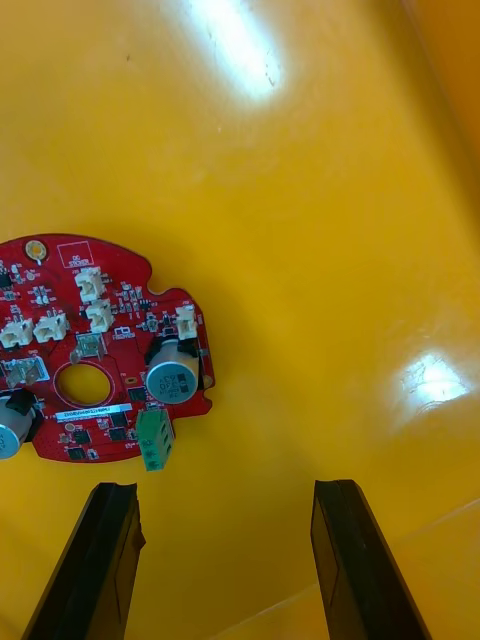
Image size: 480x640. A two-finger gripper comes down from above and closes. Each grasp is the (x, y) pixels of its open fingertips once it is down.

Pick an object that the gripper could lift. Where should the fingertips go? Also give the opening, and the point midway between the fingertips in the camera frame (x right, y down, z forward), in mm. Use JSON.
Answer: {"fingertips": [[131, 318], [227, 380]], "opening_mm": 39, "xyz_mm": [-16, 13, 130]}

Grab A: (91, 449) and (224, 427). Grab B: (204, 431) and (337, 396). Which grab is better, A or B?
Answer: A

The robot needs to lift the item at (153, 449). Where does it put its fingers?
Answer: [[113, 438], [198, 426]]

